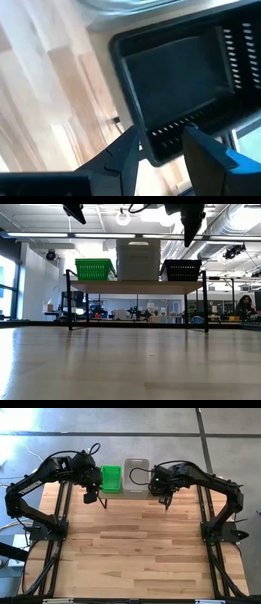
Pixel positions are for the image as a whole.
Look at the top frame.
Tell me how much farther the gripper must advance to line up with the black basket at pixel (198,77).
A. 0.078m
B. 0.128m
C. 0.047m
B. 0.128m
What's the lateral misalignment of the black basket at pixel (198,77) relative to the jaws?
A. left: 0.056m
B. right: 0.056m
B. right: 0.056m
